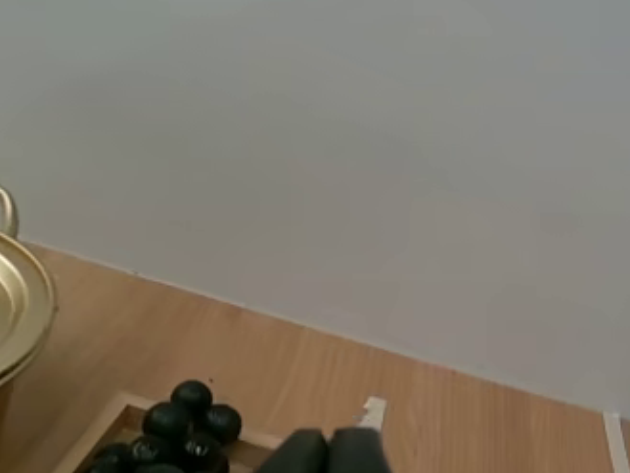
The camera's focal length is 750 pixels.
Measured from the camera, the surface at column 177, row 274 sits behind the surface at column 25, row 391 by 123 millimetres.
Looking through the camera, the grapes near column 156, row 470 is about 293 millimetres away.
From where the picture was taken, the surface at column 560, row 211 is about 456 millimetres away.
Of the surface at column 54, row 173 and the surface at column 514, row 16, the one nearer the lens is the surface at column 514, row 16.
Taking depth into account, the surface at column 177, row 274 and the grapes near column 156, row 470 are 256 millimetres apart.
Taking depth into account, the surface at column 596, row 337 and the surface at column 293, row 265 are 212 millimetres apart.
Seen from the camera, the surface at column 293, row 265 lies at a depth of 515 millimetres.
